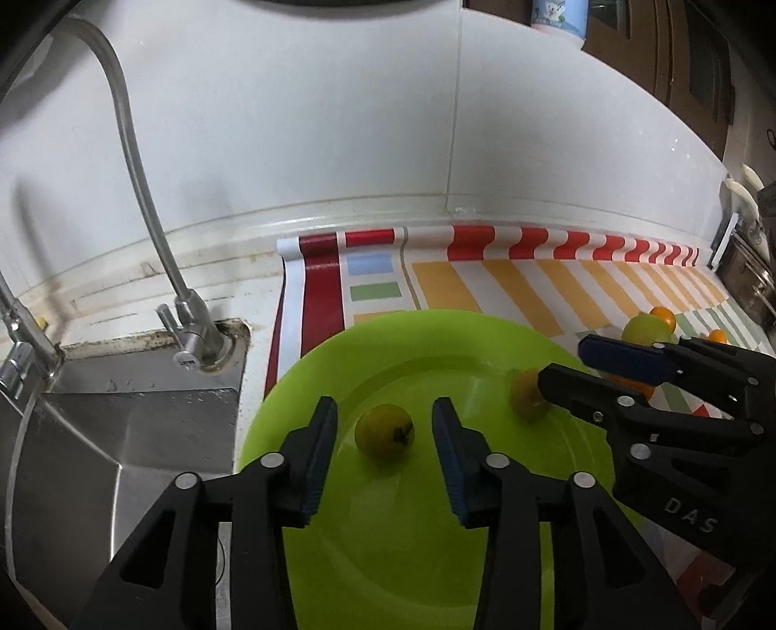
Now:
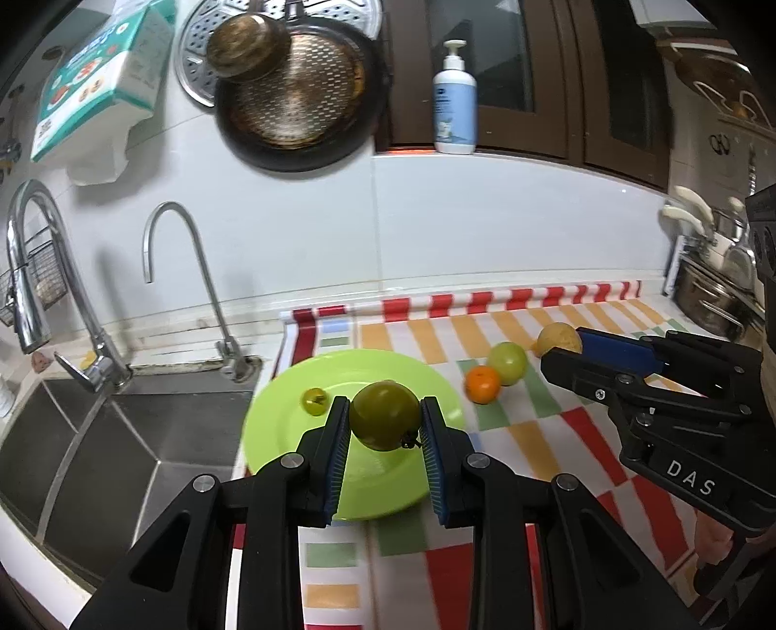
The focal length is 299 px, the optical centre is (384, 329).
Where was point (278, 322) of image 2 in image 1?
[273, 257]
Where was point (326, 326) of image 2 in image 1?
[353, 265]
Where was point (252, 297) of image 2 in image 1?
[229, 218]
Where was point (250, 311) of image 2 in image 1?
[225, 241]
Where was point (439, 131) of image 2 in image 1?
[545, 12]
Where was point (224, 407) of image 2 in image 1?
[189, 421]
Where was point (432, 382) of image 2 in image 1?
hidden
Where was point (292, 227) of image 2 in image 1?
[308, 94]
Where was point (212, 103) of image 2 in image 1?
out of view
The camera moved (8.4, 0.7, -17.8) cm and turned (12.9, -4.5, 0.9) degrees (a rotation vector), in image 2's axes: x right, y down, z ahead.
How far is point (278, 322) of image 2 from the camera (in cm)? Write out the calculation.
Match in image 1: (273, 257)
Lens distortion: too large to triangulate
Depth ≈ 45.0 cm
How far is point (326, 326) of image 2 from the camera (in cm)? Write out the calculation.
Match in image 1: (353, 265)
Lens distortion: small
Without the rotation = (353, 265) rotated by (-12.9, 4.5, -0.9) degrees = (377, 334)
Disparity in x = 377 - 326 = 51 px
Pixels from centre = 377 - 384 = -7 px
Depth = (focal length · move right - pixels from centre · move ahead) / disparity = (299 · 8.4 - (-7) · (-17.8)) / 51 = (2511.6 - 124.6) / 51 = 2387 / 51 = 46.8 cm
